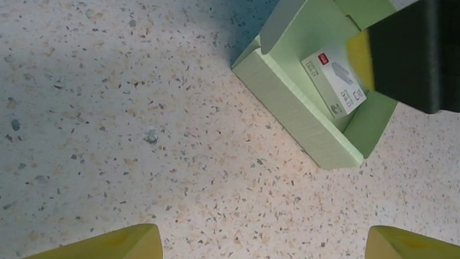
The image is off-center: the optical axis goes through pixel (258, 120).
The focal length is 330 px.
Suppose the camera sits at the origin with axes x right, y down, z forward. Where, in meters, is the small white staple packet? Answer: (0.059, -0.030, 0.258)
